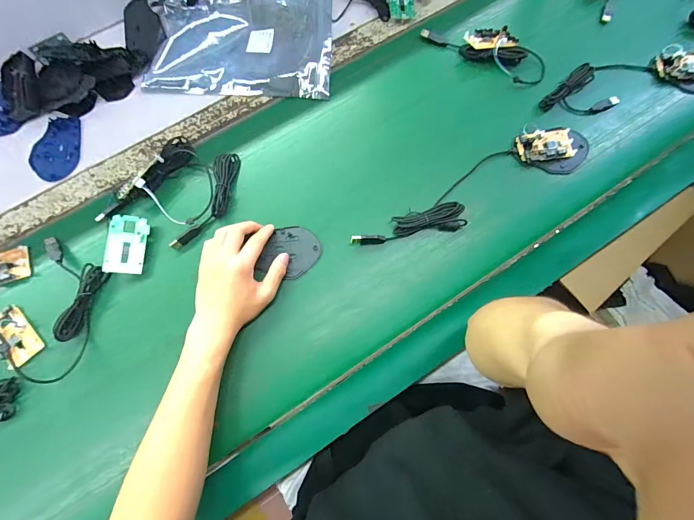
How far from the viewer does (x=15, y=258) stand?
46.9cm

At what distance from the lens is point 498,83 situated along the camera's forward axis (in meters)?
0.541

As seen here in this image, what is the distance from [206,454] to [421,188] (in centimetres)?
44.0

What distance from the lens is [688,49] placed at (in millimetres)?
581

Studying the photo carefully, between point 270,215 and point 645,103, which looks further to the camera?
point 645,103

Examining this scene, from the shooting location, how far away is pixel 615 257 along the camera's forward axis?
583 mm

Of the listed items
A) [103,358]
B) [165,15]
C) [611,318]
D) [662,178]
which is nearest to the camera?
[103,358]

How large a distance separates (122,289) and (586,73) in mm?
793

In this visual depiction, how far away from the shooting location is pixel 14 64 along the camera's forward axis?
53.5 cm

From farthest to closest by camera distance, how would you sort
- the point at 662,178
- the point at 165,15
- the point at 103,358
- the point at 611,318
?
1. the point at 611,318
2. the point at 165,15
3. the point at 662,178
4. the point at 103,358

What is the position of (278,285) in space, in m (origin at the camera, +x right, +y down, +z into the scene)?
(-0.091, 0.033, 0.439)

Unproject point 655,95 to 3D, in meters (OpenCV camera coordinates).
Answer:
(0.528, -0.282, 0.569)

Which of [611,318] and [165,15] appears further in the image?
[611,318]

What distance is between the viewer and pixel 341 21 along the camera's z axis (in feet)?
1.931

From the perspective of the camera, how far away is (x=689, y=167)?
516 mm

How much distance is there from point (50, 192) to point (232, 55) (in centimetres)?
35.2

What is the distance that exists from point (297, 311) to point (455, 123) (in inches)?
15.06

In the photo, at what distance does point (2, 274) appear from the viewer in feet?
1.500

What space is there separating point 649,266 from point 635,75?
1.486 feet

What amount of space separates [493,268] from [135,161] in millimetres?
560

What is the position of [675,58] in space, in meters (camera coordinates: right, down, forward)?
(0.567, -0.348, 0.574)

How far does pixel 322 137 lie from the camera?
1.710ft
